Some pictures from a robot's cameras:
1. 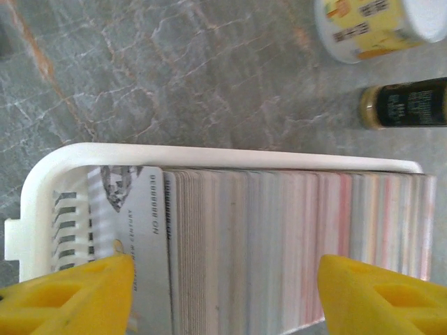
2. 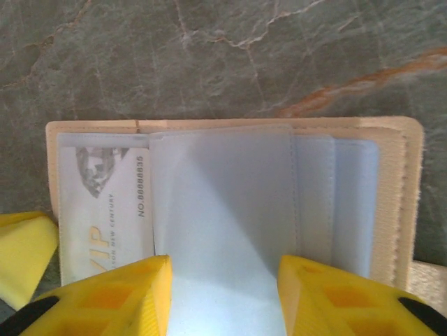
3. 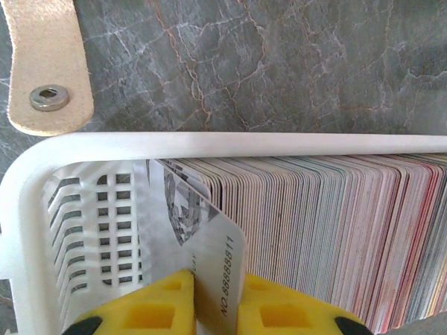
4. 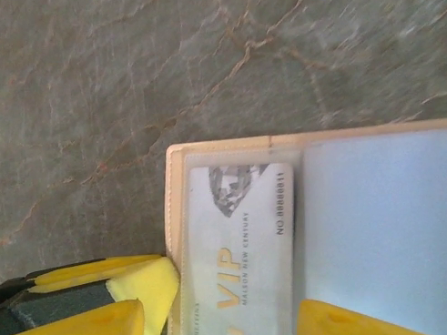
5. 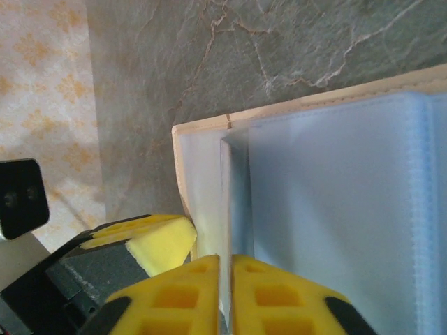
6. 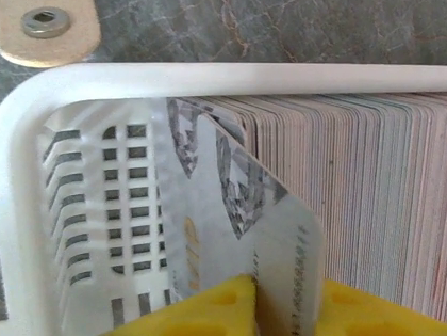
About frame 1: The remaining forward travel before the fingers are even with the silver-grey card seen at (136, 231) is one inch.
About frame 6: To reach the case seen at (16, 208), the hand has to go left.
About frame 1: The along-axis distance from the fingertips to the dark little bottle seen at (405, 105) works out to five inches.
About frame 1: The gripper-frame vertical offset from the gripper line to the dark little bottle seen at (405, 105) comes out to one inch up.
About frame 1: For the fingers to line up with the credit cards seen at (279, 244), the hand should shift one inch right.
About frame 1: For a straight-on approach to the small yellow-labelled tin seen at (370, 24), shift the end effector four inches right and three inches up.
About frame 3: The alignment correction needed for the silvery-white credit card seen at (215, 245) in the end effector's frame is zero inches left and one inch up.
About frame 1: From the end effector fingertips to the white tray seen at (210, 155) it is two inches.
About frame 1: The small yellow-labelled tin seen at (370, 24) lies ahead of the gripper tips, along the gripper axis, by five inches.
